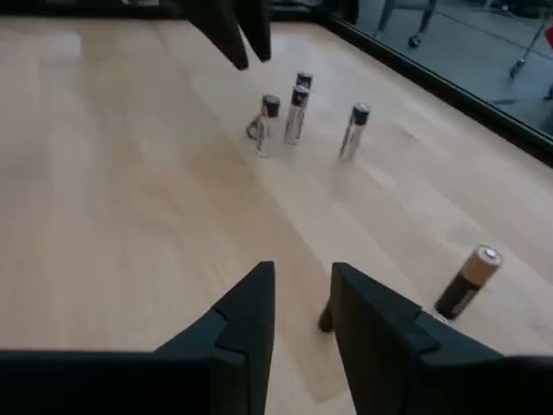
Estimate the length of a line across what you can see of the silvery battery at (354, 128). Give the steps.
True span ~ 4.8 cm
Endpoints: (344, 159), (363, 104)
Apparent span = sqrt((363 - 344)**2 + (159 - 104)**2) = 58 px
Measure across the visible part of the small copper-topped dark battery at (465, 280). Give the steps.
True span ~ 1.3 cm
Endpoints: (457, 273), (478, 291)
Apparent span = sqrt((478 - 457)**2 + (291 - 273)**2) = 28 px
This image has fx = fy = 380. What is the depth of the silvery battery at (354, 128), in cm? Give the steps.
Distance from the camera = focal length * true span / apparent span = 380 * 4.8 / 58 = 31.4 cm
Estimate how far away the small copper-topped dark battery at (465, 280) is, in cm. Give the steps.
Distance from the camera = focal length * true span / apparent span = 380 * 1.3 / 28 = 17.6 cm
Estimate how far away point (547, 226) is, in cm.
29.0
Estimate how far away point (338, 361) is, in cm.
17.9
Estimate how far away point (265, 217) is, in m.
0.249
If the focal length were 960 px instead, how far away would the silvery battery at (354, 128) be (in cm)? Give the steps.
Distance from the camera = focal length * true span / apparent span = 960 * 4.8 / 58 = 79.4 cm
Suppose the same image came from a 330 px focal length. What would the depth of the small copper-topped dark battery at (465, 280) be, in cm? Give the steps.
Distance from the camera = focal length * true span / apparent span = 330 * 1.3 / 28 = 15.3 cm
